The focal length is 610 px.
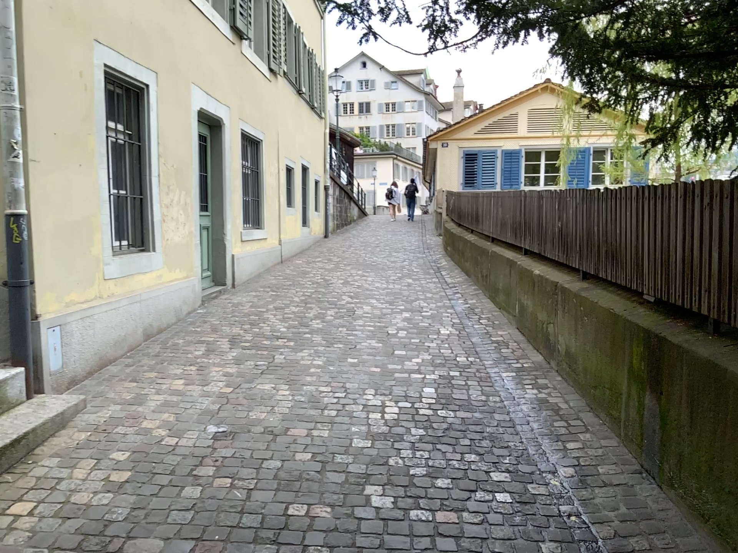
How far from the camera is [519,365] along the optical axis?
4.85 meters

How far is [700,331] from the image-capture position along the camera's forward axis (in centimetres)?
263

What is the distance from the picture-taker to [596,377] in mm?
3719

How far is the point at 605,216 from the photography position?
378cm

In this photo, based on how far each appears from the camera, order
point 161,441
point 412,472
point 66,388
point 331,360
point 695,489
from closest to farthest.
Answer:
point 695,489 → point 412,472 → point 161,441 → point 66,388 → point 331,360

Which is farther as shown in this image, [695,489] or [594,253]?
[594,253]

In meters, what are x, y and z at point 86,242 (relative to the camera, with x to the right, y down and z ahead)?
(-1.93, -0.24, 4.30)

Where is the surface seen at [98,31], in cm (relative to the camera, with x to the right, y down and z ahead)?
(-193, -179, 449)

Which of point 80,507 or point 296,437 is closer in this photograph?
point 80,507

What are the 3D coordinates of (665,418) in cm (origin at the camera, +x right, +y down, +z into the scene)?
(138, 64, 279)

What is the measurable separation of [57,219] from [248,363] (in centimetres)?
170

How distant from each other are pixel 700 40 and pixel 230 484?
303 centimetres

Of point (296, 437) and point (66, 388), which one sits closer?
point (296, 437)

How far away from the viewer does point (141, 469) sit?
295 centimetres

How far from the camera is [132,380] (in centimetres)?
421

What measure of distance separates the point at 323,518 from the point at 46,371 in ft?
7.13

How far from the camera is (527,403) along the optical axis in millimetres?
4004

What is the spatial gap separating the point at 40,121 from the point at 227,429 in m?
2.16

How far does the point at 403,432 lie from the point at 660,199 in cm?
184

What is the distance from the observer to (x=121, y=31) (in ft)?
16.3

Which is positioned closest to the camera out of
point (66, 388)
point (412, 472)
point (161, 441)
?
point (412, 472)

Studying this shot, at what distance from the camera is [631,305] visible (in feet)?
10.9

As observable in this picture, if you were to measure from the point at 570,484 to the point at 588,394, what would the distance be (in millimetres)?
1123
